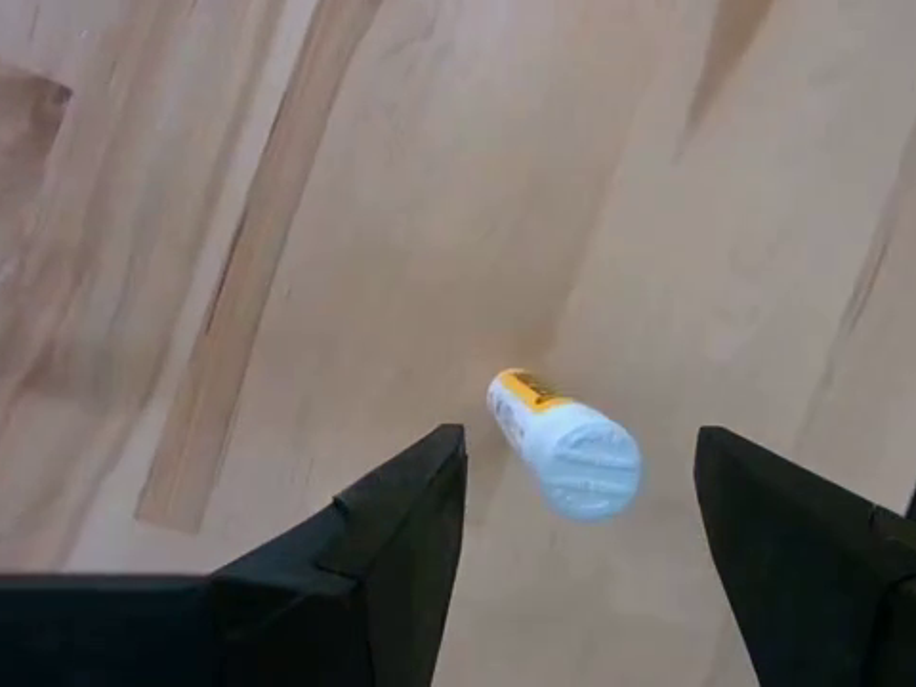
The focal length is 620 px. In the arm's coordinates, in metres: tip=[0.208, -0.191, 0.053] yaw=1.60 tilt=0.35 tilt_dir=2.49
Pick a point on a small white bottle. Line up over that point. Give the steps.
Small white bottle: pixel (565, 449)
Spot straight below the gripper: (593, 456)
Offset right in the picture: about -0.004 m
Offset up in the picture: about 0.001 m
Picture right, in the arm's axes = (cos(yaw), sin(yaw)) = (cos(1.60), sin(1.60)) = (-0.029, 1.000)
Picture up, in the arm's axes = (-sin(yaw), cos(yaw)) = (-1.000, -0.029)
Move = offset right * picture right + offset up * picture up = -0.004 * (-0.029, 1.000) + 0.001 * (-1.000, -0.029) = (-0.001, -0.004) m
Target = tip + move = (0.208, -0.191) + (-0.001, -0.004) = (0.207, -0.195) m
Distance to move = sqrt((-0.001)^2 + (-0.004)^2) = 0.004 m
Lined up to begin with (within 0.02 m)? 0.004 < 0.02, so yes
